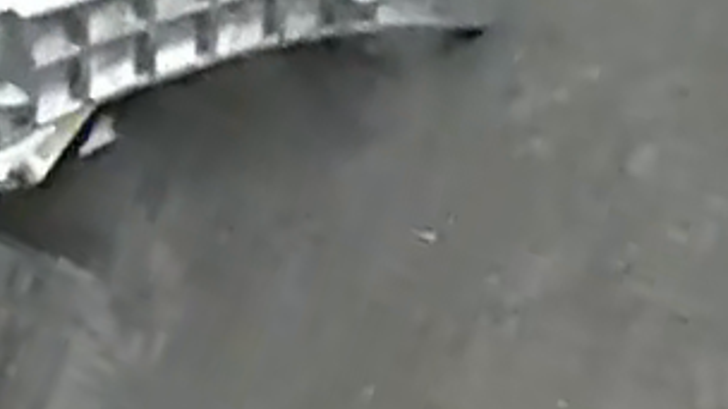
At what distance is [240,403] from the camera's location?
0.330 metres

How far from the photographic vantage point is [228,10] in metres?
0.332

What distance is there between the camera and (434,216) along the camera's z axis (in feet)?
1.149

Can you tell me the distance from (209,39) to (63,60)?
3.1 centimetres

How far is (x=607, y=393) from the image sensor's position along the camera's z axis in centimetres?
32.4

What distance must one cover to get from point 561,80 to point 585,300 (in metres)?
0.058

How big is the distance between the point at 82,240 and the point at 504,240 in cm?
9.0

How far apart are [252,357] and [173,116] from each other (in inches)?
2.56

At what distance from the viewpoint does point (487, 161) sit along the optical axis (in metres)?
0.358

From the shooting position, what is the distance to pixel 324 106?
37.0 centimetres

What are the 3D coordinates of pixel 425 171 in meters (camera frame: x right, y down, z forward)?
(0.013, -0.007, 0.358)

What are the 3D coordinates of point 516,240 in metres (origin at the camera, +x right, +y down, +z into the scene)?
(0.032, 0.008, 0.346)

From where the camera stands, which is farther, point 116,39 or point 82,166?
point 82,166

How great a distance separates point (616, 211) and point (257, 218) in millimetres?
77

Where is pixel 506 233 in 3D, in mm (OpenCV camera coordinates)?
(30, 6, 347)

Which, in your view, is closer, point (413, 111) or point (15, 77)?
point (15, 77)

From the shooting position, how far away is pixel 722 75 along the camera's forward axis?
1.199 ft

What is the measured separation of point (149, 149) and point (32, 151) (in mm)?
28

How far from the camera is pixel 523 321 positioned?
13.19 inches

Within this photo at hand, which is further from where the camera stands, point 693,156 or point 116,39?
point 693,156

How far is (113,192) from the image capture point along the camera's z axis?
0.362m
